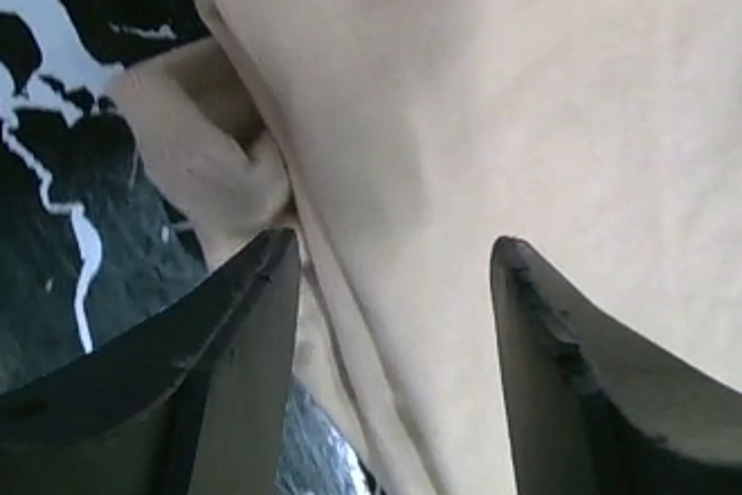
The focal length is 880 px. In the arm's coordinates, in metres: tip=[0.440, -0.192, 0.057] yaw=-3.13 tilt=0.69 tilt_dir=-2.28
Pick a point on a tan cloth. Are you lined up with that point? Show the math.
Tan cloth: pixel (704, 32)
Going straight down, the gripper lands at: (359, 222)
Error right in the image ≈ 0.079 m
Error up in the image ≈ 0.028 m
Image right, in the arm's axes = (cos(yaw), sin(yaw)) = (cos(-3.13), sin(-3.13)) = (-1.000, -0.012)
Image up, in the arm's axes = (-sin(yaw), cos(yaw)) = (0.012, -1.000)
Move = error right × image right + error up × image up = 0.079 × (-1.000, -0.012) + 0.028 × (0.012, -1.000) = (-0.079, -0.029) m
New position = tip + move = (0.440, -0.192) + (-0.079, -0.029) = (0.361, -0.221) m
Length of the move = √((-0.079)² + (-0.029)²) = 0.084 m
Lined up (within 0.02 m)? 0.084 ≥ 0.02, so no
